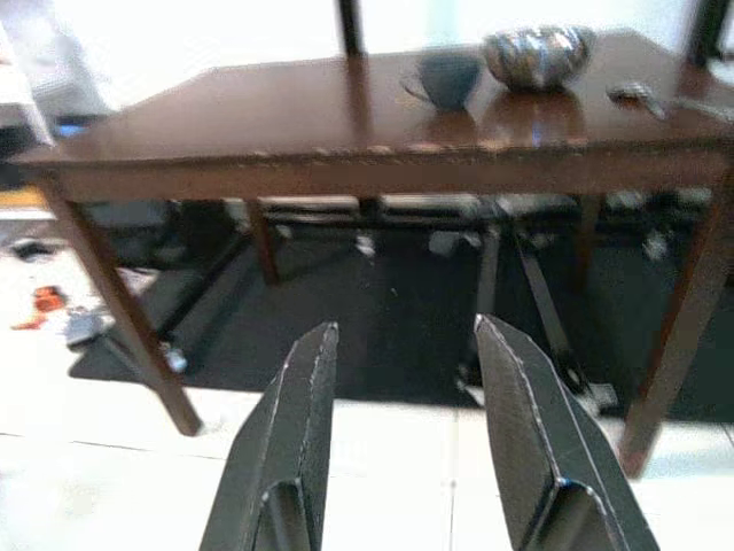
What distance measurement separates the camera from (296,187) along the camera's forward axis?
65.8 cm

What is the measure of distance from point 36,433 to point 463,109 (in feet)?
4.001

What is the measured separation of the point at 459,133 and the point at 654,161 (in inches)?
9.02

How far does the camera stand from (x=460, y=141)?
581 millimetres

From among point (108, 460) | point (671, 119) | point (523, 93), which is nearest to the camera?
point (671, 119)

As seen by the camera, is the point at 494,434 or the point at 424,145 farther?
the point at 424,145

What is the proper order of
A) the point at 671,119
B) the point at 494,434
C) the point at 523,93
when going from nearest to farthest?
the point at 494,434 → the point at 671,119 → the point at 523,93

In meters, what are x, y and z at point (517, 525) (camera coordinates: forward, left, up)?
(0.079, -0.025, -0.043)

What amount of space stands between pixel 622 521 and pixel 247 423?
0.059 metres

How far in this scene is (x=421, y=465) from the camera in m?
0.945

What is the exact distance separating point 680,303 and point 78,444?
4.077ft

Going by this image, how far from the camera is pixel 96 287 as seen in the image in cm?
83.1

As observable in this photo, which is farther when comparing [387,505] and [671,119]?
[387,505]

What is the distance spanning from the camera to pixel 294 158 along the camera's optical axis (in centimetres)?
62.4

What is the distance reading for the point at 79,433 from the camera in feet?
3.643

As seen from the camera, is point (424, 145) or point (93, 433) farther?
point (93, 433)

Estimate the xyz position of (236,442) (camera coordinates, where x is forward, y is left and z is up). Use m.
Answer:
(0.079, 0.023, -0.028)

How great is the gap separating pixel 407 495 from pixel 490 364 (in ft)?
2.944

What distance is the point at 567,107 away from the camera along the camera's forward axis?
2.086 ft

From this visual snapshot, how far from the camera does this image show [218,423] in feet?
3.563

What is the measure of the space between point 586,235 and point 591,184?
0.730 m

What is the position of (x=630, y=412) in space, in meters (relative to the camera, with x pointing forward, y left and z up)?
(0.797, -0.445, -0.236)

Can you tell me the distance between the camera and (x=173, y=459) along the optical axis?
101.7 centimetres
